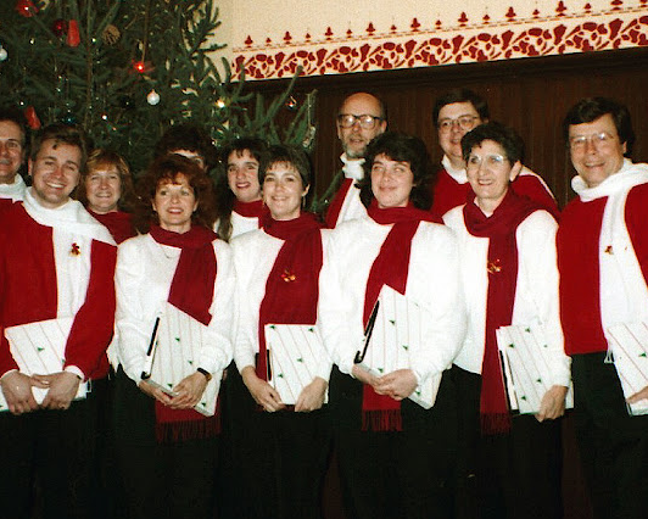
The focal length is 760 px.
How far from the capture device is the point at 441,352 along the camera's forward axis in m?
2.45

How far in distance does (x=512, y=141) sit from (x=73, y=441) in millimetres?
1852

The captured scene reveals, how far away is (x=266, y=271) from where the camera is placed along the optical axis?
2768mm

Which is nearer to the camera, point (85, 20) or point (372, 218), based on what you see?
point (372, 218)

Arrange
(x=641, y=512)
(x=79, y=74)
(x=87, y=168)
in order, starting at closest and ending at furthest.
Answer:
1. (x=641, y=512)
2. (x=87, y=168)
3. (x=79, y=74)

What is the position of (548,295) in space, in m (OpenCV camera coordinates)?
(0.75, 0.12, 2.55)

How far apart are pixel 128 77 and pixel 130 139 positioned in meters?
0.30

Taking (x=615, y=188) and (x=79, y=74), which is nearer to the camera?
(x=615, y=188)

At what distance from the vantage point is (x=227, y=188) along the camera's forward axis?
10.7 ft

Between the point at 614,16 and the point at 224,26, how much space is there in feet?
7.69

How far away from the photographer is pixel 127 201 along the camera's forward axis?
291 centimetres

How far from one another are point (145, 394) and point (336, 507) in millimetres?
1890

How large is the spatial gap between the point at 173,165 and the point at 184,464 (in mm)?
1081

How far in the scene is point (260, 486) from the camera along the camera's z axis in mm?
2686

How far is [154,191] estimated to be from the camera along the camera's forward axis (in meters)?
2.79

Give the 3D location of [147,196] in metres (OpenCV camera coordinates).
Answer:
(-0.65, -0.23, 2.79)

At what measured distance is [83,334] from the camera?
254cm

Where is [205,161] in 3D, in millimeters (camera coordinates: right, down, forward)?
(-499, -411, 3171)

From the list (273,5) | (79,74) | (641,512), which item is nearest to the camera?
(641,512)

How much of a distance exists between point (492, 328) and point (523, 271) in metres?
0.22

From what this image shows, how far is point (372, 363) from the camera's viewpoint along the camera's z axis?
8.08ft

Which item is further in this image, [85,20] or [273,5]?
[273,5]

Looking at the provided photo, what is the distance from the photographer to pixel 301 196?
2.90 m
